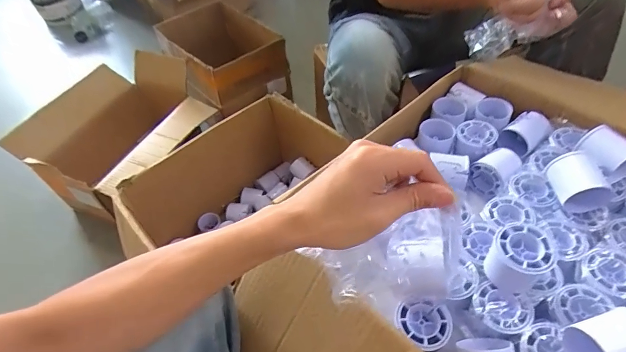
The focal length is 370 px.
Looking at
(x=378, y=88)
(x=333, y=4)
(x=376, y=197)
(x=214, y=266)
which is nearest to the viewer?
(x=376, y=197)

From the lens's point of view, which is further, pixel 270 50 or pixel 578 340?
pixel 270 50

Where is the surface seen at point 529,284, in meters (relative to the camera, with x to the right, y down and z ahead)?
(0.226, 0.113, 0.383)

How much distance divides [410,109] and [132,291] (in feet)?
1.47

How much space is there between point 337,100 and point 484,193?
28.2 centimetres

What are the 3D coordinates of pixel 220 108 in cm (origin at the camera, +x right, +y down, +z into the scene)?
(-26.6, -19.4, 105.7)

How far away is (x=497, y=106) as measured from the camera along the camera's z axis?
22.19 inches

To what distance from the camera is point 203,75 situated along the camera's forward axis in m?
0.99

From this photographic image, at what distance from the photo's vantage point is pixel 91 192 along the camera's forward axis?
0.87m

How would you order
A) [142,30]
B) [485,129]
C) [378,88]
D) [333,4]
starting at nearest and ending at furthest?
[485,129] < [378,88] < [333,4] < [142,30]

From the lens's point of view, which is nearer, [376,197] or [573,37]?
[376,197]

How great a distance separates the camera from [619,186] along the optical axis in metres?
0.46

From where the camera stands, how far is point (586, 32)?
751 millimetres

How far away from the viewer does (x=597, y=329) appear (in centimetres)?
31.5

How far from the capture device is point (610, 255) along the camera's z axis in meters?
0.40

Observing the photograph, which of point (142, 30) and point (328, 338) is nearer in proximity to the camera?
point (328, 338)

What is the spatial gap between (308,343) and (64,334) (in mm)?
231

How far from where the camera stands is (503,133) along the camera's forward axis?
1.820 ft

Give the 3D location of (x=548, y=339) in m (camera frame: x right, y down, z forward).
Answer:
(0.224, 0.155, 0.349)

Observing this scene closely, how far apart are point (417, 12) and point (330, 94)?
32.9 cm

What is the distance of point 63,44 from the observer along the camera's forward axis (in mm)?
1815

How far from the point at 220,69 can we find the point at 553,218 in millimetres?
808

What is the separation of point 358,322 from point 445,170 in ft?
0.81
